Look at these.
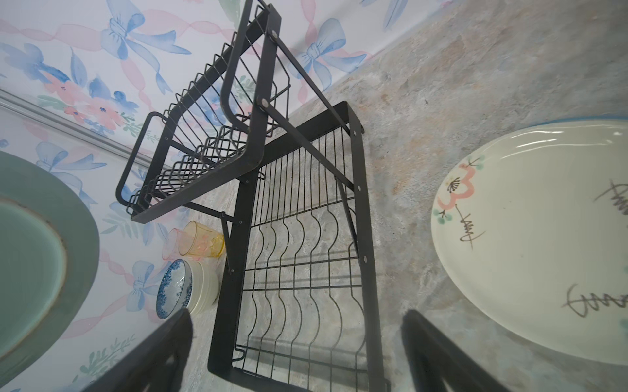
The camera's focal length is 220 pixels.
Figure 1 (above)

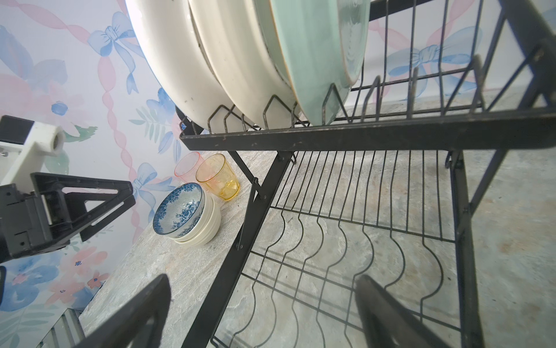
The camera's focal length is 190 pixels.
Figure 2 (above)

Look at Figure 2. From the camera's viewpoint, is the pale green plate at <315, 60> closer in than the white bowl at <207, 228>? yep
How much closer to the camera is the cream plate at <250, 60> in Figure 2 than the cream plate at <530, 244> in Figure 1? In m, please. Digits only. 0.082
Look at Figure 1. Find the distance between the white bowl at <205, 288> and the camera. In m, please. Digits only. 0.480
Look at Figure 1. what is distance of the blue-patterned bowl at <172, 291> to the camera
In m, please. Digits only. 0.515
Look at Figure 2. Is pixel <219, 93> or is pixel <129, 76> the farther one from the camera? pixel <129, 76>
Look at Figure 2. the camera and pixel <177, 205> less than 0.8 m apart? yep
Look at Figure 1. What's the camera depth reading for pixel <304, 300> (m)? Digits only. 0.376
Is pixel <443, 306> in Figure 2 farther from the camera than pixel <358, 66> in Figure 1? nope
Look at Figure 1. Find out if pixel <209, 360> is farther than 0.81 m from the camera nope
